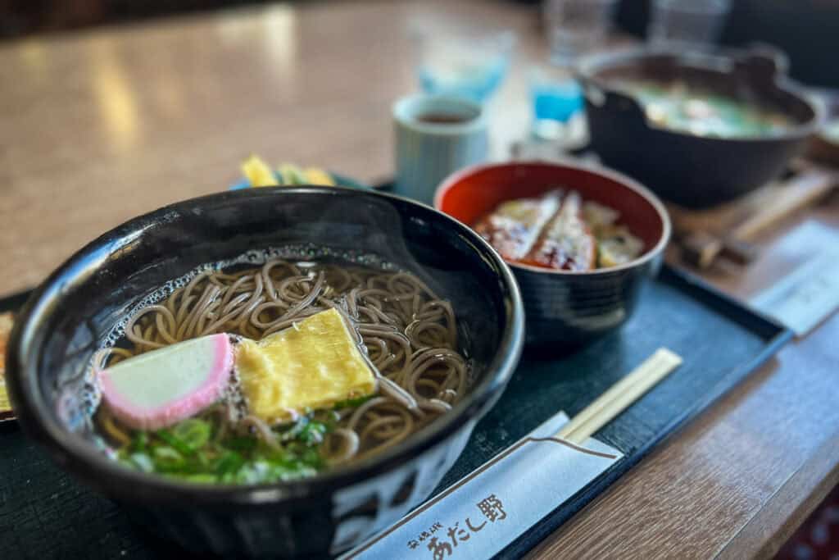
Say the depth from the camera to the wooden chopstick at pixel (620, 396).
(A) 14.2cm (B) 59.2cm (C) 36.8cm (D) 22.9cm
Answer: C
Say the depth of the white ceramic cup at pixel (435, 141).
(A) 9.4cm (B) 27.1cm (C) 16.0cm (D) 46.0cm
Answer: D
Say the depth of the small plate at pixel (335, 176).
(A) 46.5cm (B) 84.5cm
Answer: A
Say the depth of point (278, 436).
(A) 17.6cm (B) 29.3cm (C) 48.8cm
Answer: B
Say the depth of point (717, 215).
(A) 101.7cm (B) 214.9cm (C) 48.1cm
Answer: C
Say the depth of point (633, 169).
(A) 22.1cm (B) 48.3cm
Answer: B
